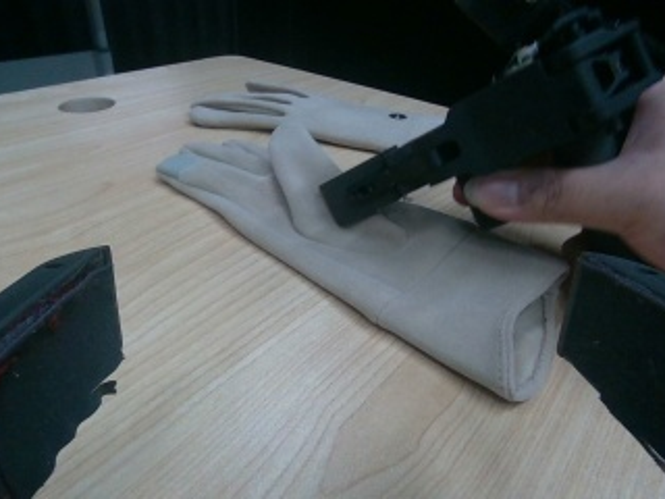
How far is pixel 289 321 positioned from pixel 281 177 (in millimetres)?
92

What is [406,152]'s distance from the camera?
0.621 ft

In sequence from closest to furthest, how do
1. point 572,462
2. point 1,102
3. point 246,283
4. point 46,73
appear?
point 572,462 → point 246,283 → point 1,102 → point 46,73

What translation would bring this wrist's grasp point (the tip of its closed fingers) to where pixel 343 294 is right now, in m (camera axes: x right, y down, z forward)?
(0.004, 0.012, 0.085)

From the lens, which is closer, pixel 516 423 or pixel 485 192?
pixel 516 423

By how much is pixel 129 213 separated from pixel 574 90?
0.720ft

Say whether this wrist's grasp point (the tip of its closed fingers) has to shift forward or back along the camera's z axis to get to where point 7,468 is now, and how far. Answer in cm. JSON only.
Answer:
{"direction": "back", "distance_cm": 5.6}

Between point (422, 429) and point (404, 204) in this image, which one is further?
point (404, 204)

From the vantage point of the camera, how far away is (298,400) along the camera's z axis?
0.509 feet

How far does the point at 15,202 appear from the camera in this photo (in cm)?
25.0

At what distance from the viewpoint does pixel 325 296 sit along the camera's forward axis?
203 millimetres

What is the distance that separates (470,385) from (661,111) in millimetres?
117

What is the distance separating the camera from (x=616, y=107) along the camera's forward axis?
154mm

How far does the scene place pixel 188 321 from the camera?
0.596 feet

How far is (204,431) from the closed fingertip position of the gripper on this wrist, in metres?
0.071

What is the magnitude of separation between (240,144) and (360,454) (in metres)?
0.216

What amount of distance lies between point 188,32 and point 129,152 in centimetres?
85.4

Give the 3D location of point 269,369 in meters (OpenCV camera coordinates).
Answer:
(-0.024, 0.044, 0.165)

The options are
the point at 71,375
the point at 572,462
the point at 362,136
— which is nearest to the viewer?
the point at 71,375

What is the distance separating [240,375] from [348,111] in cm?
27.0

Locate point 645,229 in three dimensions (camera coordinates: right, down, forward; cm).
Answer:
(10.8, -0.7, 16.4)

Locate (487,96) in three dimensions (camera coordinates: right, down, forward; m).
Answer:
(0.054, -0.053, 0.162)

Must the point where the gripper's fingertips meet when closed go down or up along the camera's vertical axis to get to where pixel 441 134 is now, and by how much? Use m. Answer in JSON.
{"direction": "up", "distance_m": 0.051}

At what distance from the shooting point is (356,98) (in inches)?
18.04

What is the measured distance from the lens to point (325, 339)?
0.181m

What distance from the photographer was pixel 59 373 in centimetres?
7.0
